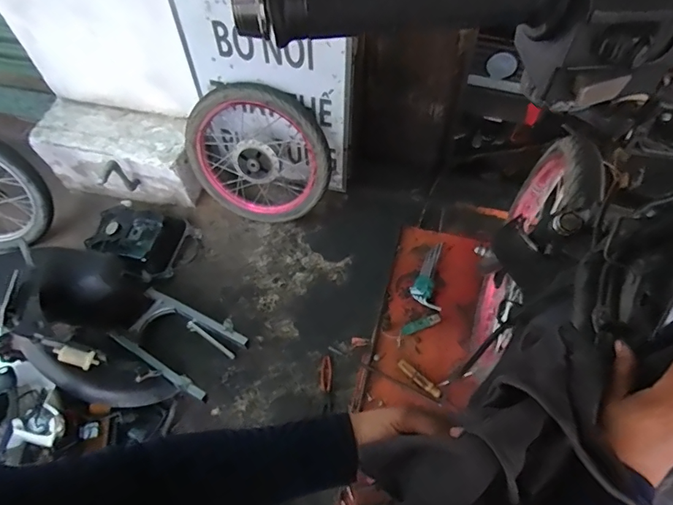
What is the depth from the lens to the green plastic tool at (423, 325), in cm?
115.5
